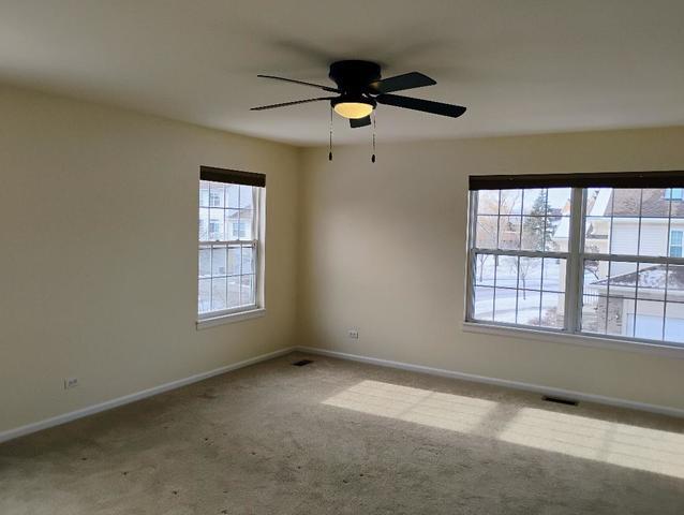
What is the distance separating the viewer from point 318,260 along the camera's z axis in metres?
6.33

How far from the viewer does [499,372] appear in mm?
5285

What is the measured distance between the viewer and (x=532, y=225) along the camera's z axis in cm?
519

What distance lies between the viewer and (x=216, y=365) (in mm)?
5391

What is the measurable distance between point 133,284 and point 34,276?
825mm

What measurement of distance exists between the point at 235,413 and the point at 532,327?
2.79 m

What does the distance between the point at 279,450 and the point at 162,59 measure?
2483 millimetres

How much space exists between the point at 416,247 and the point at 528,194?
1185 mm

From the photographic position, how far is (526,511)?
9.80 ft

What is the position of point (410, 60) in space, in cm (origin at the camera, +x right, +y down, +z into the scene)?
(35, -102, 289)

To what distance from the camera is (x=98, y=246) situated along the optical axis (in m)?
4.23

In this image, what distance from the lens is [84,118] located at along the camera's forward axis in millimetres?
4078

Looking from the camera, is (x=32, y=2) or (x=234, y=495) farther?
(x=234, y=495)

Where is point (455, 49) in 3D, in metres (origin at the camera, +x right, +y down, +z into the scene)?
(0.55, -1.00, 2.70)

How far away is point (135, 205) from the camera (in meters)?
4.51

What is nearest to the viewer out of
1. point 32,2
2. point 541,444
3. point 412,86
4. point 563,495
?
point 32,2

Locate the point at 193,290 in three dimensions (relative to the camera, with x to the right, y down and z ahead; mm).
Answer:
(-1356, 299, 5102)

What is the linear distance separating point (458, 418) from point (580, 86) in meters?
2.55

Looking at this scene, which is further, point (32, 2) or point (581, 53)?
point (581, 53)

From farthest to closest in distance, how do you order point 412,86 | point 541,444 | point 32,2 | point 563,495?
point 541,444 > point 563,495 > point 412,86 > point 32,2

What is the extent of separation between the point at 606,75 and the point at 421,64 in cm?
103

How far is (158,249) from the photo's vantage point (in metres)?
4.73

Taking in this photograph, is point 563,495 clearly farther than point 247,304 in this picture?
No
